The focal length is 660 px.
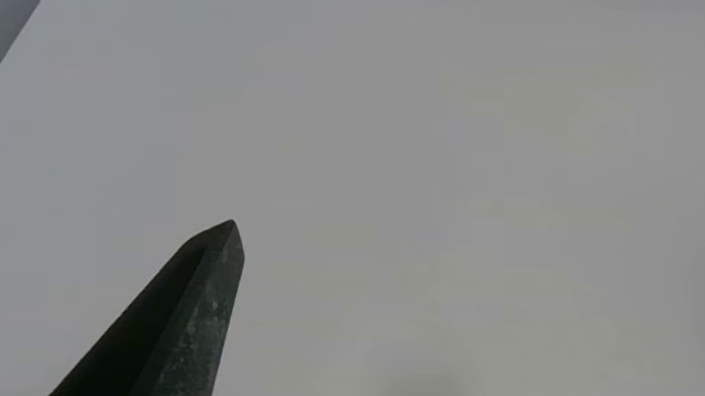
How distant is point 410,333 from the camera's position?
0.250 meters

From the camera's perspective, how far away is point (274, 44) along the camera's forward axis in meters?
0.381

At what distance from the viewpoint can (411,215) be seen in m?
0.289

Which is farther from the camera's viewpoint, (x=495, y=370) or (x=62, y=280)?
(x=62, y=280)

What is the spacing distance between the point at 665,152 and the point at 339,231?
6.15 inches

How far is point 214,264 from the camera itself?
113 mm

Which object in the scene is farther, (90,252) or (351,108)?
(351,108)

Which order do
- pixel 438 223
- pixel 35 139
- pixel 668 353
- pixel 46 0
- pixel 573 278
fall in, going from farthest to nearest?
pixel 46 0
pixel 35 139
pixel 438 223
pixel 573 278
pixel 668 353

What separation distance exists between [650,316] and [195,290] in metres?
0.197

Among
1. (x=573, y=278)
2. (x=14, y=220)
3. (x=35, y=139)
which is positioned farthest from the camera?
(x=35, y=139)

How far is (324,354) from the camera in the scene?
0.249m

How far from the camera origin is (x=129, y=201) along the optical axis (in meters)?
0.314

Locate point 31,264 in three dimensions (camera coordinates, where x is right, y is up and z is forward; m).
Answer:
(-0.135, -0.029, 0.296)

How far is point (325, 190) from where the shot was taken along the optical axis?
0.304m

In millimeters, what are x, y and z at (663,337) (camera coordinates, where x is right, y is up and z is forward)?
(118, -53, 234)

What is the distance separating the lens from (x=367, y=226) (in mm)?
288

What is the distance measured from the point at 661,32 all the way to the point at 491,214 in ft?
0.537

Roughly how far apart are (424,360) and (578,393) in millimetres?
58

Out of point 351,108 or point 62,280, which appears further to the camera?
point 351,108

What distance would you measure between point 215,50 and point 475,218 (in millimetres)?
184

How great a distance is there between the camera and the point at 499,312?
25.1 cm

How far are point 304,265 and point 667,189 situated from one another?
0.164 metres

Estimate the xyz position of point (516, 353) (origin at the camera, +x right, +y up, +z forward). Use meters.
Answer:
(0.062, -0.058, 0.238)
